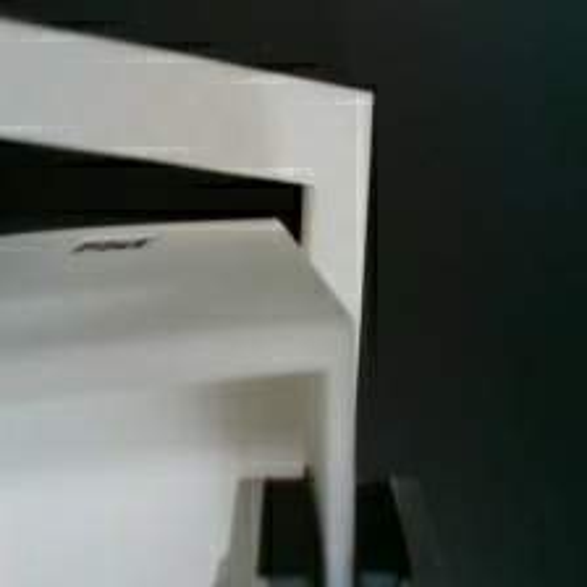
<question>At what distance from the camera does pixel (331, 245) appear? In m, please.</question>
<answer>approx. 0.15m</answer>
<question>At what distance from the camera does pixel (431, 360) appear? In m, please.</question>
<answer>approx. 0.19m</answer>
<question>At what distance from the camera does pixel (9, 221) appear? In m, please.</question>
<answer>approx. 0.16m</answer>
